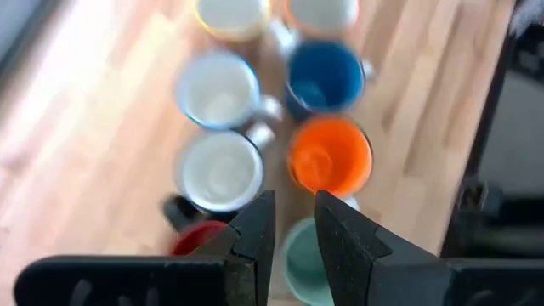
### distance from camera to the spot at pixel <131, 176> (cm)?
roughly 41.3 cm

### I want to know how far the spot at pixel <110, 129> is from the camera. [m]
roughly 0.422 m

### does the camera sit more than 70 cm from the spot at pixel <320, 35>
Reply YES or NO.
NO

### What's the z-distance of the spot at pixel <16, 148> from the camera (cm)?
roughly 40.9 cm

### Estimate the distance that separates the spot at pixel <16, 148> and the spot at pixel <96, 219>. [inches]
roughly 6.4 in

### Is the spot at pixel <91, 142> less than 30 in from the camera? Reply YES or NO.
YES

